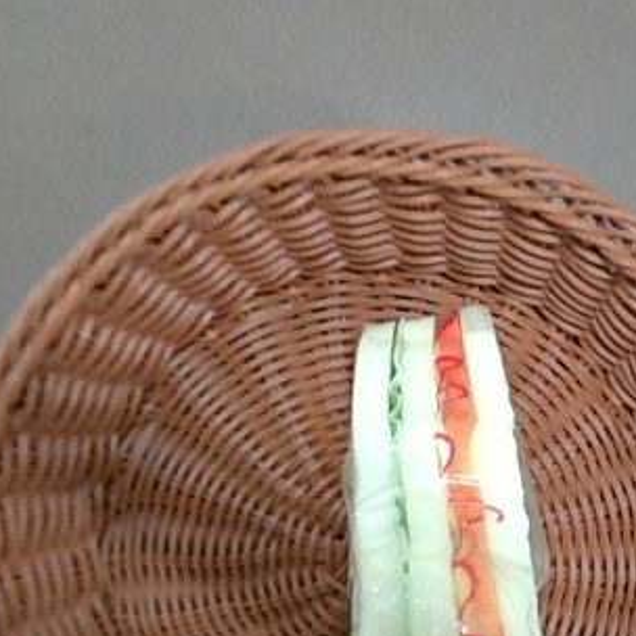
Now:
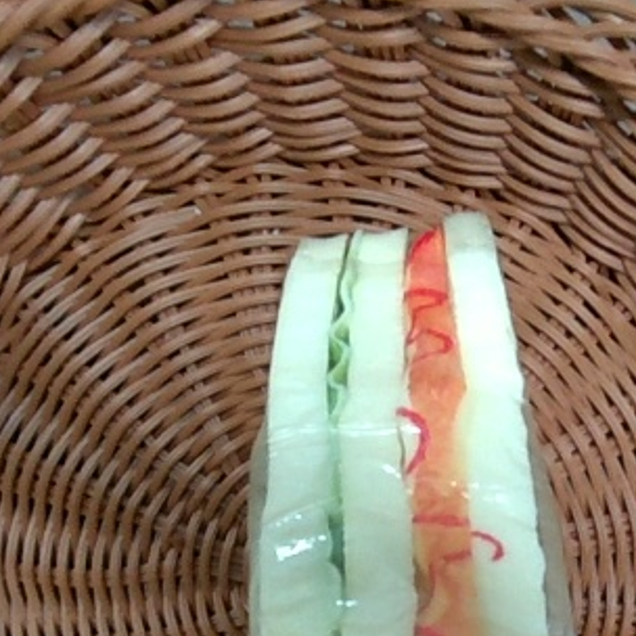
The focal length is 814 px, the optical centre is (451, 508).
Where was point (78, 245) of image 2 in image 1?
[208, 332]
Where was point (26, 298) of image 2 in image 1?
[172, 368]
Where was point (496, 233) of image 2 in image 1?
[495, 315]
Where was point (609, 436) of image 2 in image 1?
[578, 451]
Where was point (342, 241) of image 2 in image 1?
[391, 326]
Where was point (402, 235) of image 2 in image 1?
[432, 320]
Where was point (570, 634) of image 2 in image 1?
[544, 565]
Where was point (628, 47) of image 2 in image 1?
[575, 203]
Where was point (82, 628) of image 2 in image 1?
[210, 598]
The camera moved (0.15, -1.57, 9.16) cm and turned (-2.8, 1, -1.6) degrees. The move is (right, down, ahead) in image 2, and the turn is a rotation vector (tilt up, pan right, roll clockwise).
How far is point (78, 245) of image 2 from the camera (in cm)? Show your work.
In image 1: (208, 332)
Lens distortion: small
With the camera's turn undone = (208, 332) rotated by (2.8, -1, 1.6) degrees = (195, 282)
Disparity in x = 195 − 78 = 117 px
Pixels from centre = 195 − 451 = -256 px
Depth = (focal length × move right − pixels from centre × move ahead) ÷ disparity = (814 × 0.15 − (-256) × 9.16) ÷ 117 = (122.1 − (-2344.96)) ÷ 117 = 2467.06 ÷ 117 = 21.1 cm
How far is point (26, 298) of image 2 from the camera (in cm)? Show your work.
In image 1: (172, 368)
Lens distortion: small
With the camera's turn undone = (172, 368) rotated by (2.8, -1, 1.6) degrees = (158, 318)
Disparity in x = 158 − 26 = 132 px
Pixels from centre = 158 − 451 = -293 px
Depth = (focal length × move right − pixels from centre × move ahead) ÷ disparity = (814 × 0.15 − (-293) × 9.16) ÷ 132 = (122.1 − (-2683.88)) ÷ 132 = 2805.98 ÷ 132 = 21.3 cm
